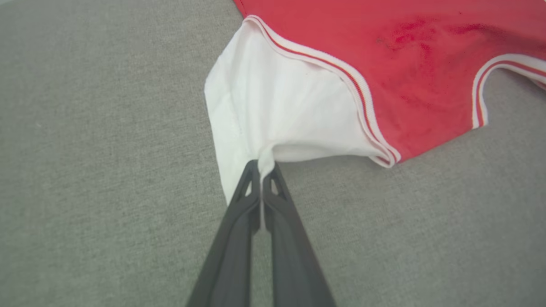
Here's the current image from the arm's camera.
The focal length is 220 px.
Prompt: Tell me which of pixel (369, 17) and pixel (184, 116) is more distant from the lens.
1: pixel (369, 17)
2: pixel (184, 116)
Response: 1

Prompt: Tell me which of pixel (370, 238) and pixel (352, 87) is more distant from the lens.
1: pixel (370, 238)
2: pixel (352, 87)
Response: 2

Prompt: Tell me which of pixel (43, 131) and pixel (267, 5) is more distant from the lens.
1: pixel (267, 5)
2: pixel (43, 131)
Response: 1

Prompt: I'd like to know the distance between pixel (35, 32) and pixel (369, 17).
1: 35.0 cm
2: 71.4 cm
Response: 1

